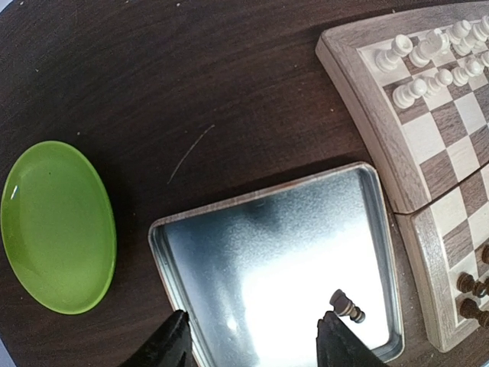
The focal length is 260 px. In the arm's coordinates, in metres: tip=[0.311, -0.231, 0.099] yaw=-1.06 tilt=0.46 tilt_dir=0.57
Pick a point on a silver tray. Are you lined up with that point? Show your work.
Silver tray: at (255, 263)
Where the gripper would land: (257, 268)
Offset right in the picture ~ -0.001 m
Offset up in the picture ~ 0.004 m
Picture right, in the arm's axes = (cos(yaw), sin(yaw)) = (cos(-1.06), sin(-1.06)) = (0.489, -0.872)
Picture up, in the arm's axes = (-sin(yaw), cos(yaw)) = (0.872, 0.489)
Move = offset right * picture right + offset up * picture up = -0.001 * (0.489, -0.872) + 0.004 * (0.872, 0.489) = (0.003, 0.003) m
Goal = tip + move = (0.311, -0.231) + (0.003, 0.003) = (0.314, -0.228) m
Distance to move = sqrt(0.003**2 + 0.003**2) = 0.004 m
Lined up (within 0.02 m)? 0.004 < 0.02, so yes
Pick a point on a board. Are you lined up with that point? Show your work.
Board: at (426, 147)
Where the gripper would land: (257, 268)
Offset right in the picture ~ 0.121 m
Offset up in the picture ~ 0.087 m
Picture right, in the arm's axes = (cos(yaw), sin(yaw)) = (cos(-1.06), sin(-1.06)) = (0.489, -0.872)
Picture up, in the arm's axes = (-sin(yaw), cos(yaw)) = (0.872, 0.489)
Move = offset right * picture right + offset up * picture up = 0.121 * (0.489, -0.872) + 0.087 * (0.872, 0.489) = (0.135, -0.063) m
Goal = tip + move = (0.311, -0.231) + (0.135, -0.063) = (0.446, -0.294) m
Distance to move = sqrt(0.135**2 + (-0.063)**2) = 0.149 m
Lined up (within 0.02 m)? 0.149 >= 0.02, so no
